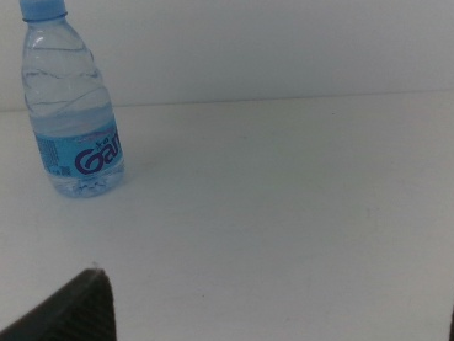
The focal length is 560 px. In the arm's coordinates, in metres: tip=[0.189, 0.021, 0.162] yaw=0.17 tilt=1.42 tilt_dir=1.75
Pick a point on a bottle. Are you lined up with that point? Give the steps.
Bottle: pixel (65, 94)
Spot straight below the gripper: below the picture
Gap right in the picture ≈ -0.160 m
Gap up in the picture ≈ 0.322 m
Picture right, in the arm's axes = (cos(yaw), sin(yaw)) = (cos(0.17), sin(0.17)) = (0.986, 0.169)
Picture up, in the arm's axes = (-sin(yaw), cos(yaw)) = (-0.169, 0.986)
Move = gap right × picture right + gap up × picture up = -0.160 × (0.986, 0.169) + 0.322 × (-0.169, 0.986) = (-0.212, 0.290) m
Goal = tip + move = (0.189, 0.021) + (-0.212, 0.290) = (-0.023, 0.311) m
Length of the move = √((-0.212)² + 0.290²) = 0.359 m
Lined up (within 0.02 m)? 0.359 ≥ 0.02, so no
